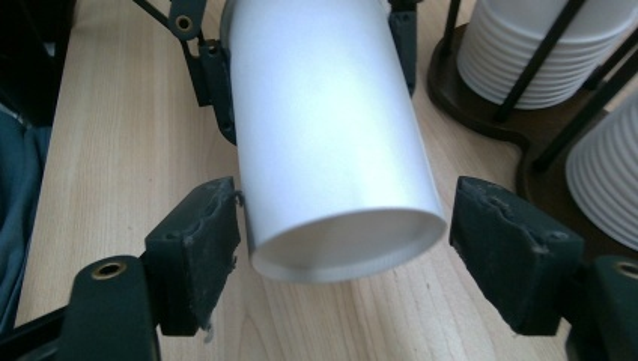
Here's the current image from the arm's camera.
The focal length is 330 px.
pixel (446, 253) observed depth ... 17.5 cm
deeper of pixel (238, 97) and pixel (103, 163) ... pixel (103, 163)
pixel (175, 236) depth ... 6.5 cm
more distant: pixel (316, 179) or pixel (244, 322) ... pixel (244, 322)
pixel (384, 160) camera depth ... 8.8 cm
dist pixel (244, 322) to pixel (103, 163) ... 15.3 cm
